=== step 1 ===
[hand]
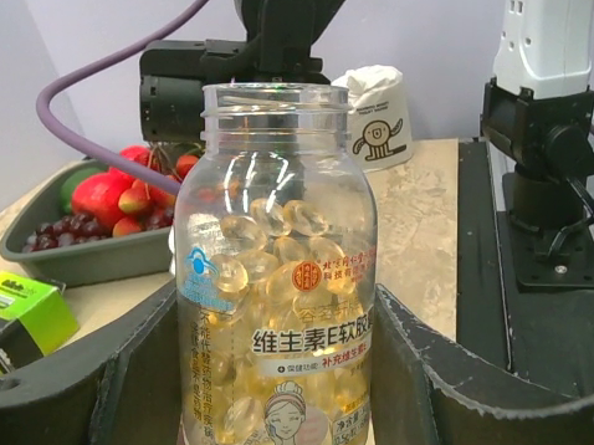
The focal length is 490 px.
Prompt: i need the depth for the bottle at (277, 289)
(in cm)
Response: 10.6 centimeters from the camera.

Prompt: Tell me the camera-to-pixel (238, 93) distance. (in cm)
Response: It's roughly 10.6 centimeters from the lens.

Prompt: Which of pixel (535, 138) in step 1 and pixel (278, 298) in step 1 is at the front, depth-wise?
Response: pixel (278, 298) in step 1

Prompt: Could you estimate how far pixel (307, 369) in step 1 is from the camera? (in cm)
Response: I'd say 11.0 centimeters.

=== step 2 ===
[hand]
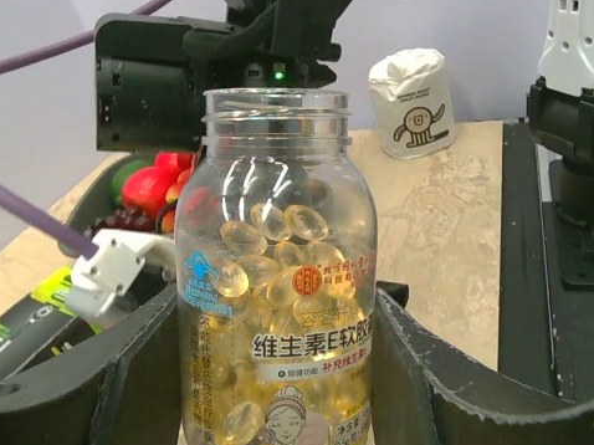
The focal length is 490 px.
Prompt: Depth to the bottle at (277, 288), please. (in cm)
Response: Approximately 10.7 centimeters.

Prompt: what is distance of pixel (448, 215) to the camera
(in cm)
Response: That's 53.5 centimeters.

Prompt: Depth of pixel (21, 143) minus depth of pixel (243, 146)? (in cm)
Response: Just about 66.0 centimeters.

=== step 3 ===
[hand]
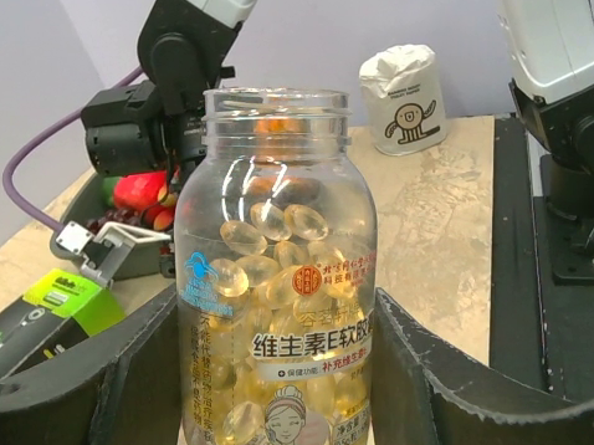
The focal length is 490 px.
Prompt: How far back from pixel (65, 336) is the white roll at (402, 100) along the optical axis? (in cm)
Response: About 13.8 centimeters further away.

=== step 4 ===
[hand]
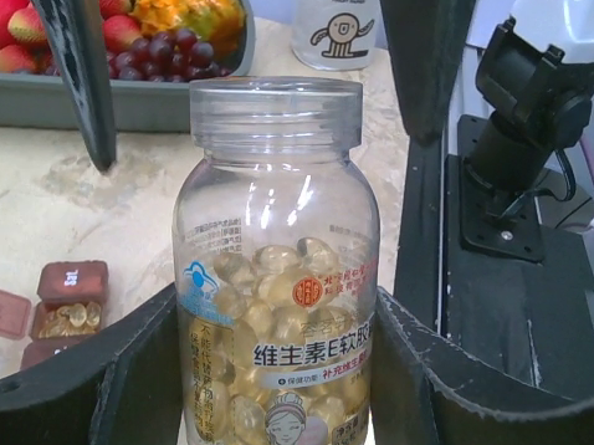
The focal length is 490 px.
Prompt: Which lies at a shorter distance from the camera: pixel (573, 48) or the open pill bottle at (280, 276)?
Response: The open pill bottle at (280, 276) is nearer.

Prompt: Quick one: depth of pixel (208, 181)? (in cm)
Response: I'd estimate 10.2 centimeters.

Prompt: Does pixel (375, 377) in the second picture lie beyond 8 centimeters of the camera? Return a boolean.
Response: True

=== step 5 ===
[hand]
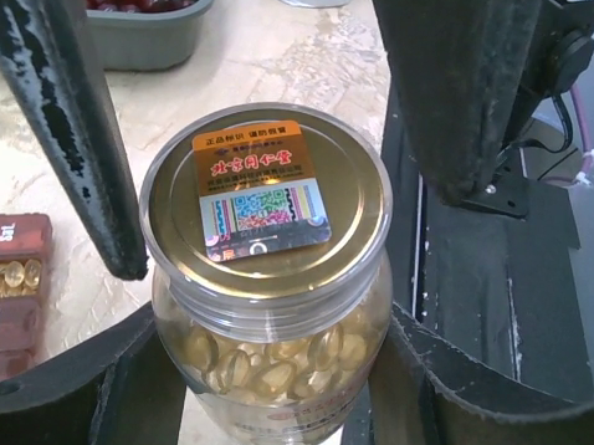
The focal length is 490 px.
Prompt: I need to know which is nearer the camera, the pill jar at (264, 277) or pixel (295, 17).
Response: the pill jar at (264, 277)

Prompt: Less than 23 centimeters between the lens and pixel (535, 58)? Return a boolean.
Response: False

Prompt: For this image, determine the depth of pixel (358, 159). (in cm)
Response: It's about 8.1 centimeters away.

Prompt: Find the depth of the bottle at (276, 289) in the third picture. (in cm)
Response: 10.7 centimeters from the camera.

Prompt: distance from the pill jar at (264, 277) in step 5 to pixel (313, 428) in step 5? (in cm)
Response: About 5.8 centimeters.

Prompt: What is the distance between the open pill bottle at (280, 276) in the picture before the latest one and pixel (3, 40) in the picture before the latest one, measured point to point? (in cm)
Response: Estimated: 48.1 centimeters.

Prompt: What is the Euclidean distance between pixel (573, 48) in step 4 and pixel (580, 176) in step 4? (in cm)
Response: The distance is about 21.2 centimeters.

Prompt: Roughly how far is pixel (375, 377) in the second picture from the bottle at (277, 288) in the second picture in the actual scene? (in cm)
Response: Close to 3.7 centimeters.

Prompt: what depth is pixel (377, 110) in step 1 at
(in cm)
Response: Approximately 61.0 centimeters.

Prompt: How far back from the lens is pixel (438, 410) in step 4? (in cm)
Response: Looks like 7.2 centimeters.

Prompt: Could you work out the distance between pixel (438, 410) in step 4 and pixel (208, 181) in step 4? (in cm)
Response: That's roughly 6.2 centimeters.

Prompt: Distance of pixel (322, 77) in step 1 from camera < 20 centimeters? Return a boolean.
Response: False

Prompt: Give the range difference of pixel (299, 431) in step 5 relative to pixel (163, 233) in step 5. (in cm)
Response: Pixel (299, 431) in step 5 is farther by 3.6 centimeters.

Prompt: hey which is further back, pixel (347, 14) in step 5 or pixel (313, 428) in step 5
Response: It would be pixel (347, 14) in step 5.

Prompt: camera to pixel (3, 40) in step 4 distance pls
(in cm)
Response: Depth: 45.2 centimeters.

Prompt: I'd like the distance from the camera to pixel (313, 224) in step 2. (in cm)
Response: Pixel (313, 224) in step 2 sits about 10.8 centimeters away.

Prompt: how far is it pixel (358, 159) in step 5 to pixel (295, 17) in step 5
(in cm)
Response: Best guess: 47.9 centimeters.

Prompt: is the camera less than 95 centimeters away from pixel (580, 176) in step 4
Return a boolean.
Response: True

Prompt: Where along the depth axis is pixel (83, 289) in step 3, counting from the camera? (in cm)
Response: The depth is 50.1 centimeters.

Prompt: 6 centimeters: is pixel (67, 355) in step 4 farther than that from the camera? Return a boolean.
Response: True

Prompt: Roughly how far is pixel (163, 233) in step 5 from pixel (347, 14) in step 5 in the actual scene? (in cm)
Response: Roughly 52.7 centimeters.

